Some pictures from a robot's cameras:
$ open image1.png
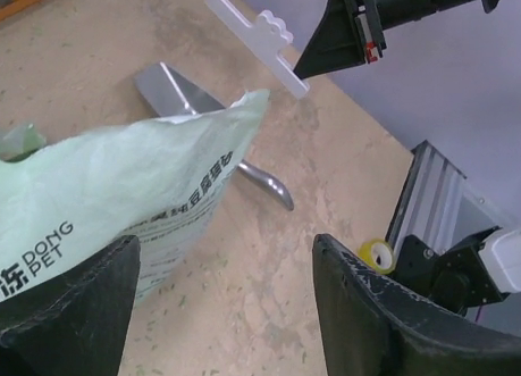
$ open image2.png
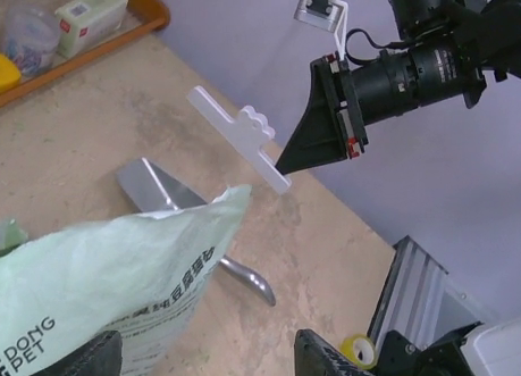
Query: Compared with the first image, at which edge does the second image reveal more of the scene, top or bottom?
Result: top
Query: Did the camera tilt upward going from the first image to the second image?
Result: yes
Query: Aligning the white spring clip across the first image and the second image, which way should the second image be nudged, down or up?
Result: up
